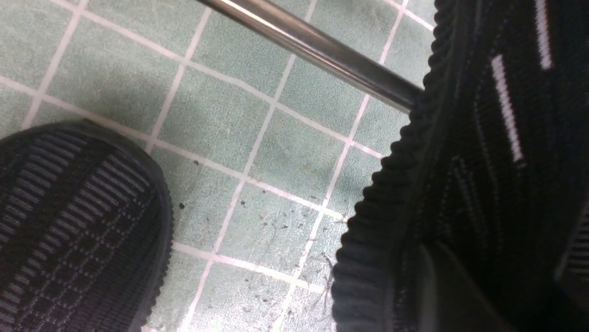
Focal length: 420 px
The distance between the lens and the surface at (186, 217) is 0.201 metres.
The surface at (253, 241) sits 0.212 metres from the camera.
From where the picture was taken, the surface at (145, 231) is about 0.169 metres away.
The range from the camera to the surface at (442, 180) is 0.098 metres.
